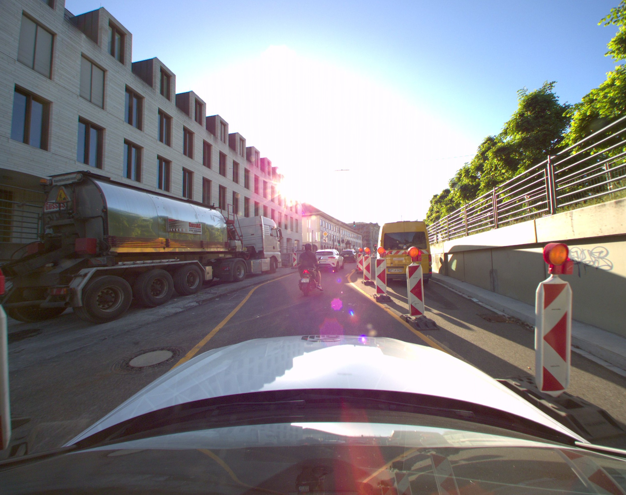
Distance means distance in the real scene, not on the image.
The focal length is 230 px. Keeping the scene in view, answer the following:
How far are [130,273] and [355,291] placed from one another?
670 cm

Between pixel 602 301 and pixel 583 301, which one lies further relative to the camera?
pixel 583 301

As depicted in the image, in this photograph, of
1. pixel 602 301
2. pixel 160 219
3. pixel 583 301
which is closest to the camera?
pixel 602 301

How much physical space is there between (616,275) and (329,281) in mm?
8305

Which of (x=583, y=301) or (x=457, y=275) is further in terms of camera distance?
(x=457, y=275)

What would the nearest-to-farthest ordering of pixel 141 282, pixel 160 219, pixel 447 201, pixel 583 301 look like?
pixel 583 301 < pixel 141 282 < pixel 160 219 < pixel 447 201

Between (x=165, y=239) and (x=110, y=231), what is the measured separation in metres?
1.48

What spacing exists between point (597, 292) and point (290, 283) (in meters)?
8.66

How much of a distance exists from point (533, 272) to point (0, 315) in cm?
783

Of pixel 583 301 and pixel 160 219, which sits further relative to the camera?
pixel 160 219

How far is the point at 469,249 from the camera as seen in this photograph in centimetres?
809

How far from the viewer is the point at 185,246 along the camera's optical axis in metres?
8.03

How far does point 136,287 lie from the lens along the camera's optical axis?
6282 mm

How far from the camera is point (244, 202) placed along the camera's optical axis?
29.4 m

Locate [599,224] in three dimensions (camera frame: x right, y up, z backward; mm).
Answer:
(4288, 321, -3565)

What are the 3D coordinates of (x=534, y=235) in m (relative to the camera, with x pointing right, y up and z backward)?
(4.58, 0.22, -4.95)

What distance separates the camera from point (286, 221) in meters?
42.0

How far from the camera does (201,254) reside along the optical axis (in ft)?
30.3

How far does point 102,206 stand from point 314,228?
5475 cm

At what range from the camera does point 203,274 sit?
865 cm

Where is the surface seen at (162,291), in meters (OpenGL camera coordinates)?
(-4.57, -1.33, -6.90)

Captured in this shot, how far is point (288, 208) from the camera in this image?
42253mm

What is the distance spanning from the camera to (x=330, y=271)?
50.9 ft
